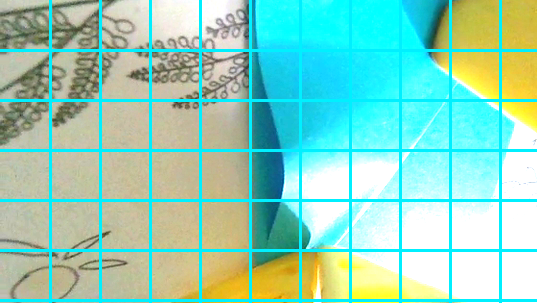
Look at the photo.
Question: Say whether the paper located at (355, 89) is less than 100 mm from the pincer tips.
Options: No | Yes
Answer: Yes

